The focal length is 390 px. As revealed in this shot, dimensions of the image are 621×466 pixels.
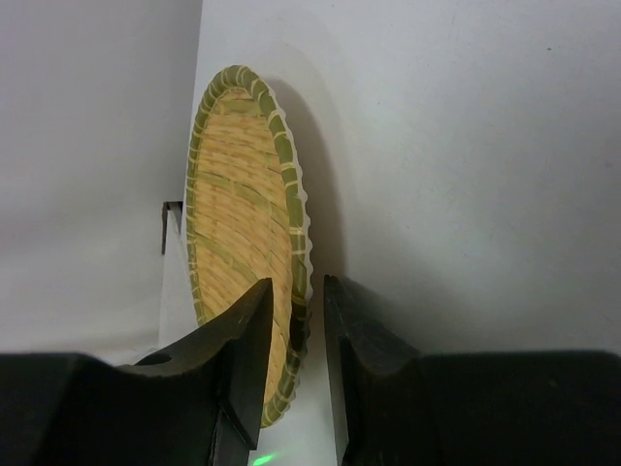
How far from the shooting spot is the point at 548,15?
72 millimetres

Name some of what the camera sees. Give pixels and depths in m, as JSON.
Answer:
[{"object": "round bamboo plate", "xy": [247, 243], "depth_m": 0.193}]

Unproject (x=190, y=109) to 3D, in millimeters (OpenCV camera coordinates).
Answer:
(-130, -134, 406)

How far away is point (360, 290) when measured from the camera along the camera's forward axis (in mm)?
133

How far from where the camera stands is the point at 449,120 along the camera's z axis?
94 mm

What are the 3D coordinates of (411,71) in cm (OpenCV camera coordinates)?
(2.7, -4.5, 10.4)

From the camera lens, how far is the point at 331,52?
0.459 feet

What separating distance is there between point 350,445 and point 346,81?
0.366 feet

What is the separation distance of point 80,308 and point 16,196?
0.207 meters

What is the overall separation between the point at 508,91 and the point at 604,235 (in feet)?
0.113

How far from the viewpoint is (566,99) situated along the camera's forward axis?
70 mm

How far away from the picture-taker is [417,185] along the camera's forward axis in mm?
105

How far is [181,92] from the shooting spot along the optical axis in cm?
39.1

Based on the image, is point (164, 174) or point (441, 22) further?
point (164, 174)

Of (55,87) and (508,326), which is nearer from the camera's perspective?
(508,326)

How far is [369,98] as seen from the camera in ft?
0.399

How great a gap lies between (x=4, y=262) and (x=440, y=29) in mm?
537
